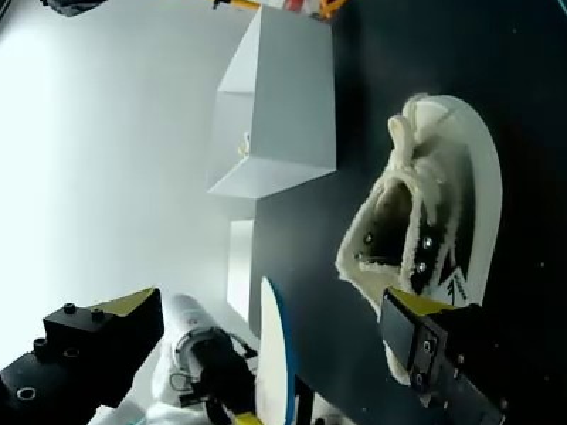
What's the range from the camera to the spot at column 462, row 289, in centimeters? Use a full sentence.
From the lens, the spot at column 462, row 289 is about 19.5 cm away.
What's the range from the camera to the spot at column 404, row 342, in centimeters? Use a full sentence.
From the lens, the spot at column 404, row 342 is about 9.1 cm away.
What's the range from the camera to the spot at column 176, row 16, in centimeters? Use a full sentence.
From the lens, the spot at column 176, row 16 is about 154.8 cm away.
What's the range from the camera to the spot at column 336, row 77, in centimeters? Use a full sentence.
From the lens, the spot at column 336, row 77 is about 46.6 cm away.
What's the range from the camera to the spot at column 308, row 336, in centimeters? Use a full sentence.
From the lens, the spot at column 308, row 336 is about 49.1 cm away.
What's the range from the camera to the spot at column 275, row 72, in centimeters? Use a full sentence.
From the lens, the spot at column 275, row 72 is about 42.6 cm away.
